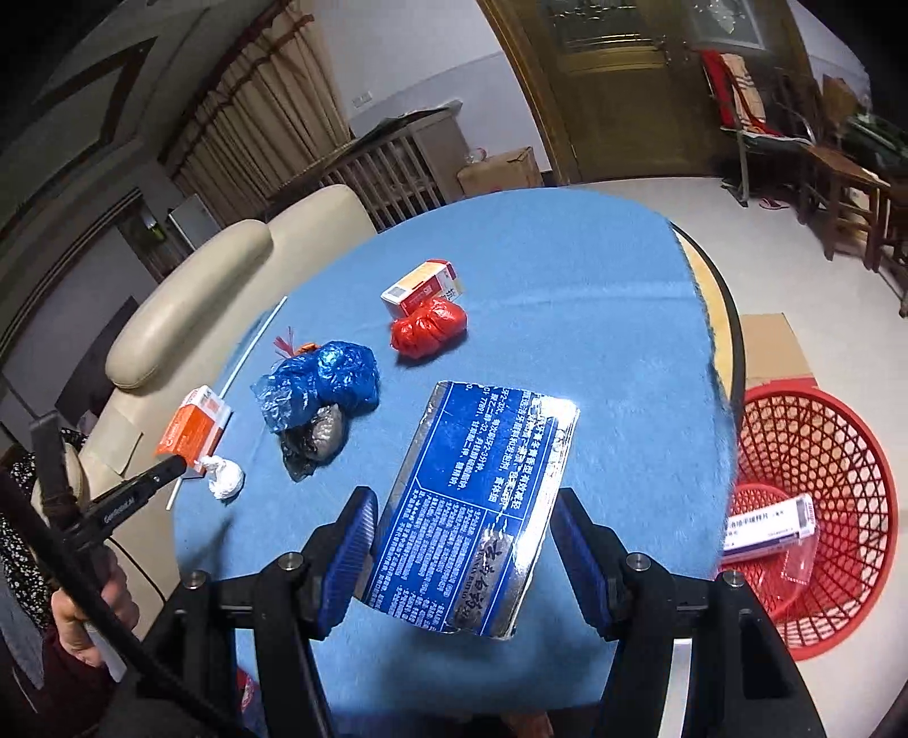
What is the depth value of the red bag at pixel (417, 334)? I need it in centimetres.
33.1

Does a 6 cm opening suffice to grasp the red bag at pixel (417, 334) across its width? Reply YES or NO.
YES

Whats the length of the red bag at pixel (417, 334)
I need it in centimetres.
7.6

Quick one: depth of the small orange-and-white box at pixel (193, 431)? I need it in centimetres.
41.2

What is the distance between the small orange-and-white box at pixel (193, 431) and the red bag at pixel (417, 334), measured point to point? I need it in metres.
0.386

